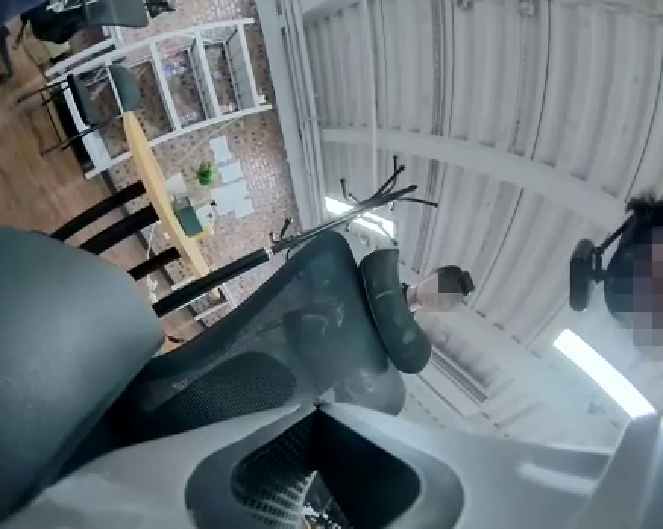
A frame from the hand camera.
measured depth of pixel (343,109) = 2.53 m
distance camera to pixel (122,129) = 1.57 m
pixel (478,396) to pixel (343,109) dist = 3.77 m
